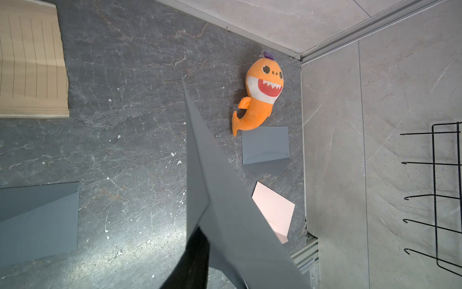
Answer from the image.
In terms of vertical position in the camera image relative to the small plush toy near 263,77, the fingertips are further down.
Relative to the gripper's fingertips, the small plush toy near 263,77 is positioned 9.2 centimetres to the right, 2.7 centimetres up and 40.1 centimetres forward.
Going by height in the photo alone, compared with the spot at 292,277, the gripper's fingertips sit higher.
